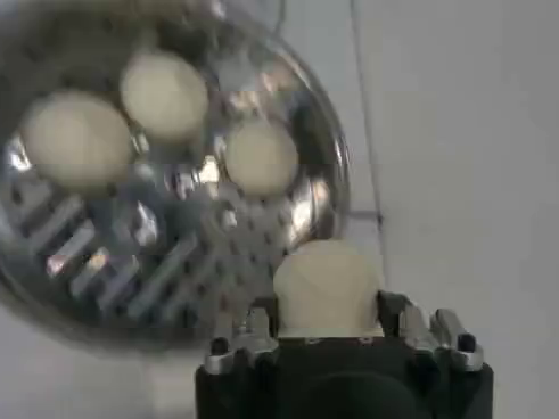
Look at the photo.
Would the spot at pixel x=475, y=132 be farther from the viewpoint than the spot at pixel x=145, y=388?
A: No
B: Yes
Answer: B
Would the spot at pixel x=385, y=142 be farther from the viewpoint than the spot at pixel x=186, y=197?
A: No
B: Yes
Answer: B
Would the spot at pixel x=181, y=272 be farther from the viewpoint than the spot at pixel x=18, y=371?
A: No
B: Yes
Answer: A
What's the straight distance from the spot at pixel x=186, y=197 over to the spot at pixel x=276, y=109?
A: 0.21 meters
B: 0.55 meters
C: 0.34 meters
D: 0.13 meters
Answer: D
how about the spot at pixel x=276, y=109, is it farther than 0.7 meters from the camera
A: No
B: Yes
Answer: A
